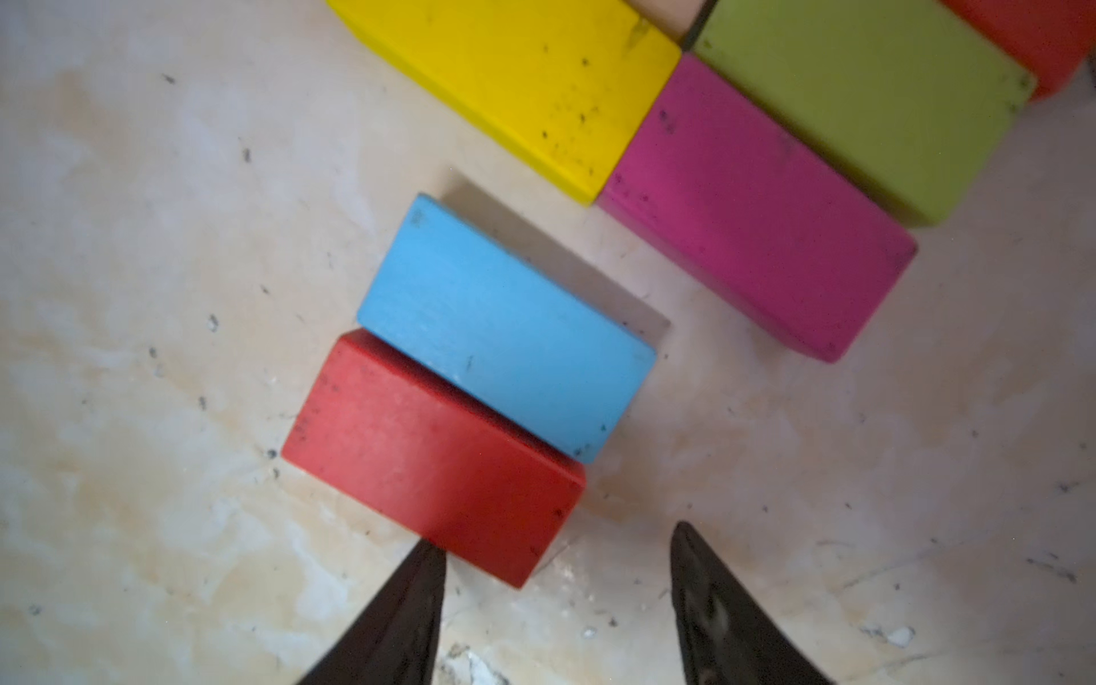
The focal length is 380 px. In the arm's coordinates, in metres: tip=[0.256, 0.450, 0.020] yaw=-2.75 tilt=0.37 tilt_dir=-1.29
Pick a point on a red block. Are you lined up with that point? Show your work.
Red block: pixel (432, 450)
Going straight down, the gripper lands at: (550, 540)
Gap right in the picture ≈ -0.025 m
Gap up in the picture ≈ 0.030 m
Picture right, in the arm's axes = (cos(yaw), sin(yaw)) = (cos(-2.75), sin(-2.75)) = (-0.924, -0.382)
Picture up, in the arm's axes = (-sin(yaw), cos(yaw)) = (0.382, -0.924)
Move = gap right × picture right + gap up × picture up = -0.025 × (-0.924, -0.382) + 0.030 × (0.382, -0.924) = (0.035, -0.018) m
Target = tip + move = (0.256, 0.450) + (0.035, -0.018) = (0.291, 0.432) m
Length of the move = √(0.035² + (-0.018)²) = 0.039 m
Lined up (within 0.02 m)? 0.039 ≥ 0.02, so no
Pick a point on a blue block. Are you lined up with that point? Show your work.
Blue block: pixel (503, 325)
Going straight down, the gripper lands at: (550, 540)
Gap right in the picture ≈ -0.011 m
Gap up in the picture ≈ 0.055 m
Picture right, in the arm's axes = (cos(yaw), sin(yaw)) = (cos(-2.75), sin(-2.75)) = (-0.924, -0.382)
Picture up, in the arm's axes = (-sin(yaw), cos(yaw)) = (0.382, -0.924)
Move = gap right × picture right + gap up × picture up = -0.011 × (-0.924, -0.382) + 0.055 × (0.382, -0.924) = (0.031, -0.047) m
Target = tip + move = (0.256, 0.450) + (0.031, -0.047) = (0.287, 0.403) m
Length of the move = √(0.031² + (-0.047)²) = 0.056 m
Lined up (within 0.02 m)? 0.056 ≥ 0.02, so no
